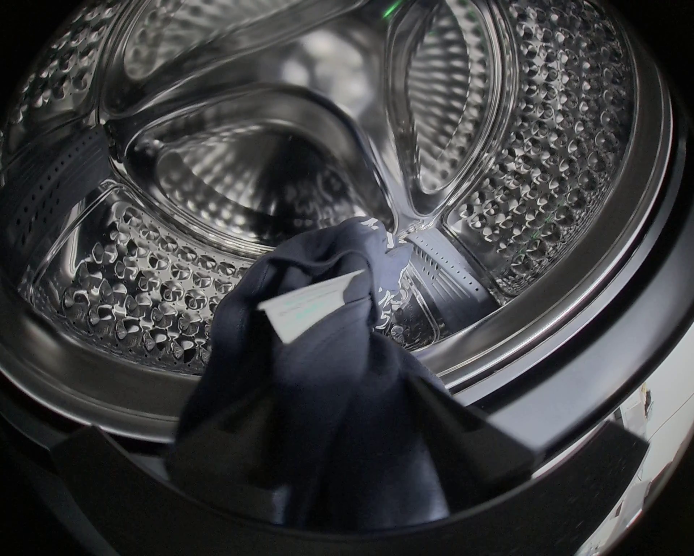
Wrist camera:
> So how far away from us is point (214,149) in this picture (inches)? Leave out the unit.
5.8
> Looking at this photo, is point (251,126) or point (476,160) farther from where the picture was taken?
point (476,160)
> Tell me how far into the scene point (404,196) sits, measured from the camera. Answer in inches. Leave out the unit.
9.6
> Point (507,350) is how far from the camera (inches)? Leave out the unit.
3.7
